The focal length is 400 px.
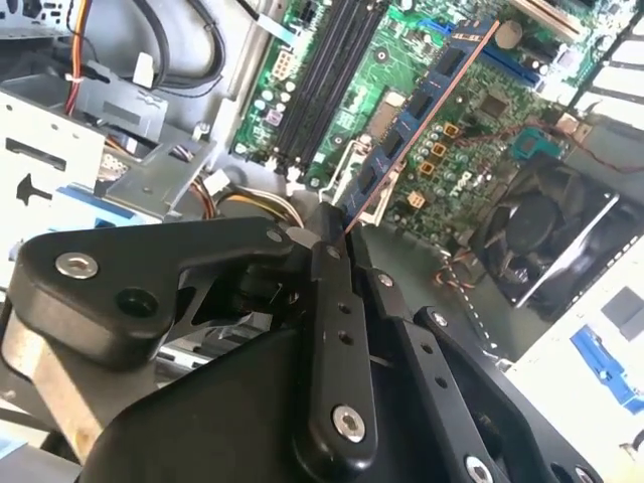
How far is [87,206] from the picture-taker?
20.4 cm

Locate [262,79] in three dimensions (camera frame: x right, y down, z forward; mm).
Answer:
(-48, -130, 321)

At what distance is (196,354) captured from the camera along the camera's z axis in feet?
0.871

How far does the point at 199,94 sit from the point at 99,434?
0.327 metres

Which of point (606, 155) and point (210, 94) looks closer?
point (606, 155)

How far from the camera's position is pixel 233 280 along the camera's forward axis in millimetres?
100

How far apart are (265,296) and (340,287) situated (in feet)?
0.070

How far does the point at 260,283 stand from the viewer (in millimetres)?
103

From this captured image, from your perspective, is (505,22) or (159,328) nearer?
(159,328)

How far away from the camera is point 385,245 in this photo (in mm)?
361

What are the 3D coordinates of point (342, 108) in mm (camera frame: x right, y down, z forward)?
(18, -111, 333)

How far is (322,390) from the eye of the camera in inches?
2.57

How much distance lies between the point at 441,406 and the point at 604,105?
33.5cm

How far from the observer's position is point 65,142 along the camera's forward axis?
7.72 inches

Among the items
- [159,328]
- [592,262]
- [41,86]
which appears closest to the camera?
[159,328]

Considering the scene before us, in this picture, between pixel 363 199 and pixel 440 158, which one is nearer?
pixel 363 199

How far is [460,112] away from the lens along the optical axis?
1.107 feet

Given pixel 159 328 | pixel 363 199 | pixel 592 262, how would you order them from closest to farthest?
pixel 159 328 → pixel 363 199 → pixel 592 262

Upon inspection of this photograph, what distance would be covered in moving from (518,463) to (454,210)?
1.068ft

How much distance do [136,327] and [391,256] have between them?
29.5 cm

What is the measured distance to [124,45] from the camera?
12.47 inches

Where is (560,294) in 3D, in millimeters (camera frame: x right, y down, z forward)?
(156, 35, 256)

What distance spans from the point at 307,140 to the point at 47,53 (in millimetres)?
196
